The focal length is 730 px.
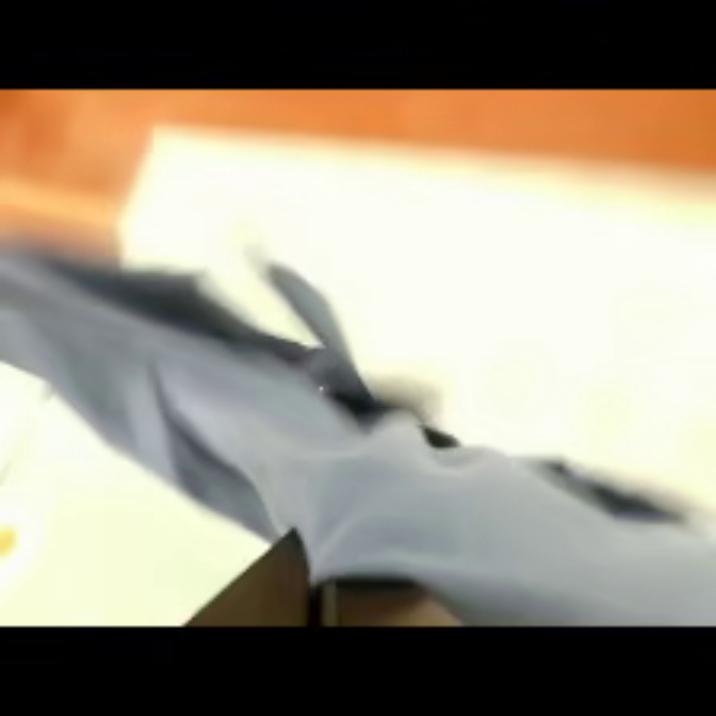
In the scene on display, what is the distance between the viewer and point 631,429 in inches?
20.49

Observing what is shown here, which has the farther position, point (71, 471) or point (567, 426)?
point (71, 471)

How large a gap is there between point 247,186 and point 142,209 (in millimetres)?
162

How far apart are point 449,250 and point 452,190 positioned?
0.06m

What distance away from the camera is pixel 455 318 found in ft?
2.02

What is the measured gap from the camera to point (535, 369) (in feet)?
1.86

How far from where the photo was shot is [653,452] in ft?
1.67

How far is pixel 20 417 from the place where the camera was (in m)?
0.91

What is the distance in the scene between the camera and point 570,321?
1.844 feet

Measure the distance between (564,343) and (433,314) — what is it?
0.12 m

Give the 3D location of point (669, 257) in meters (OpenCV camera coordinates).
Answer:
(0.260, -0.102, 0.532)

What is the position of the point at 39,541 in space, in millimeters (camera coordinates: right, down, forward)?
(-302, 161, 818)

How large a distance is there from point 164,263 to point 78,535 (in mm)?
318

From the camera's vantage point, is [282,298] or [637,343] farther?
[282,298]

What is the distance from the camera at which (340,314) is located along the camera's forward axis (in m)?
0.69

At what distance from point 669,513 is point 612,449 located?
5.8 cm

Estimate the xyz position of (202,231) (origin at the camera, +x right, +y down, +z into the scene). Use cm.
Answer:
(-12.1, -18.6, 82.1)

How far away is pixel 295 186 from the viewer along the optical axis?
76.4 centimetres

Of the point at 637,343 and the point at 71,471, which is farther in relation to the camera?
the point at 71,471

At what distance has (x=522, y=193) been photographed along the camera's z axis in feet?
2.01

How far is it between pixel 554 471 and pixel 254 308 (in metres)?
0.35
